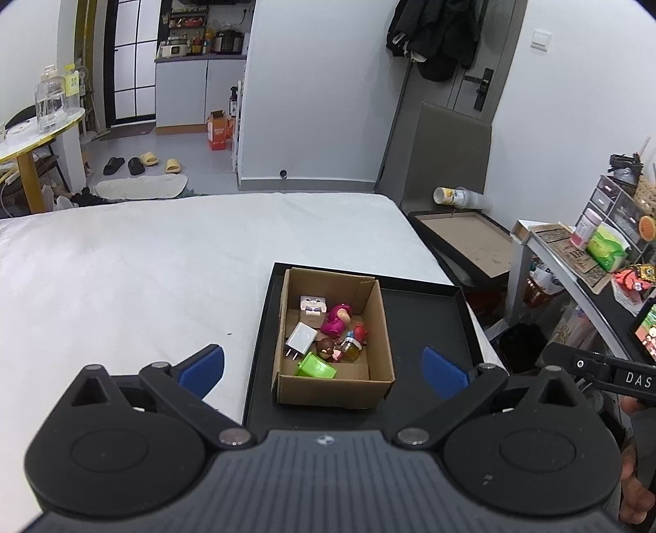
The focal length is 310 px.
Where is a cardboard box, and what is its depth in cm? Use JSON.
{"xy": [379, 323], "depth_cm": 46.0}
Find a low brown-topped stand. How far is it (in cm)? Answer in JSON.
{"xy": [463, 238], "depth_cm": 92.4}
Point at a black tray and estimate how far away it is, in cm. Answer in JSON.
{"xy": [431, 320], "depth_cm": 59.0}
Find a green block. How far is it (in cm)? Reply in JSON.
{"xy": [315, 365], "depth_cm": 41.4}
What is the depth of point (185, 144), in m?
2.211
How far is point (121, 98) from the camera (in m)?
2.314
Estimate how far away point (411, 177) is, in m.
1.000
